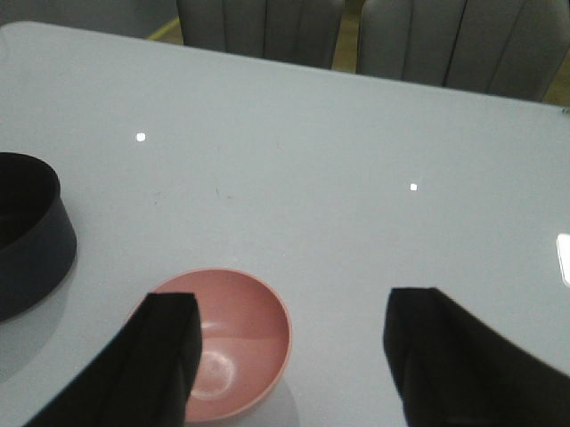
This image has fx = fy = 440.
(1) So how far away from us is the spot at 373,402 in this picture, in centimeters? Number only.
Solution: 36.0
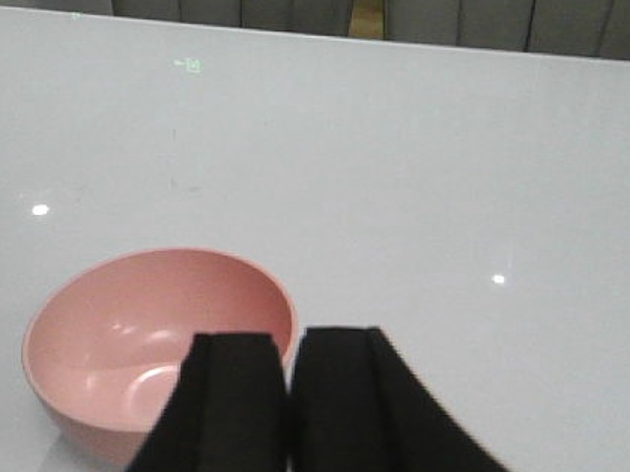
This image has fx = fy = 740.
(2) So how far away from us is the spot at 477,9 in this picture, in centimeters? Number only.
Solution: 123.7
